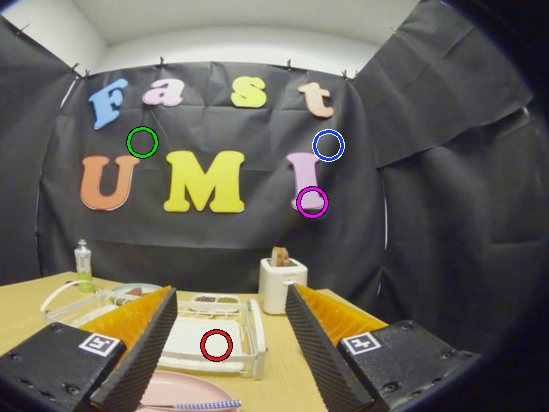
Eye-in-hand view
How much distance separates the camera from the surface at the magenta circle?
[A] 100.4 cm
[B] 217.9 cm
[A]
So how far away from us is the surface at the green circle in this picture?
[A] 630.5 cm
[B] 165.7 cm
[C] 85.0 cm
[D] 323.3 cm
[C]
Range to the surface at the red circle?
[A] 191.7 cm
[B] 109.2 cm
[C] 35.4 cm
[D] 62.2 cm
[C]
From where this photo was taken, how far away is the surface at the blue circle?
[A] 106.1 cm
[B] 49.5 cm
[A]
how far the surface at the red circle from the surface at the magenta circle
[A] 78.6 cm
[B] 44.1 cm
[A]
